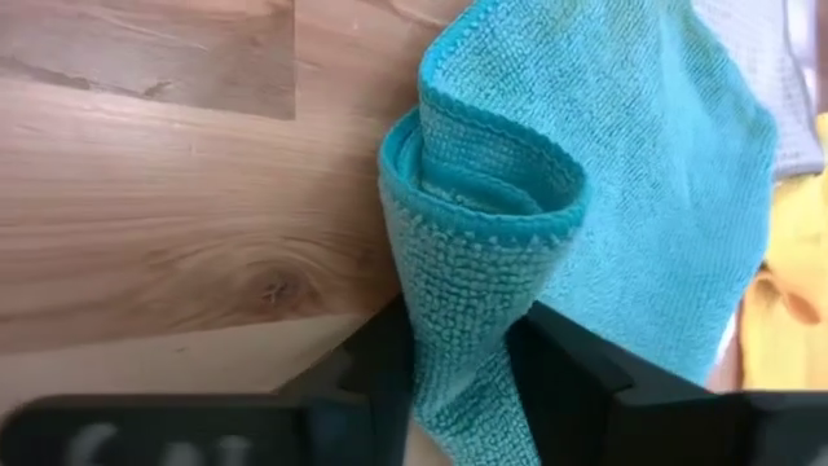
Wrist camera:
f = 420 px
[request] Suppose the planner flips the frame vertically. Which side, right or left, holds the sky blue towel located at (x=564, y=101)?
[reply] right
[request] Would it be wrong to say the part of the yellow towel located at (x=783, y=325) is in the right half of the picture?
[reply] no
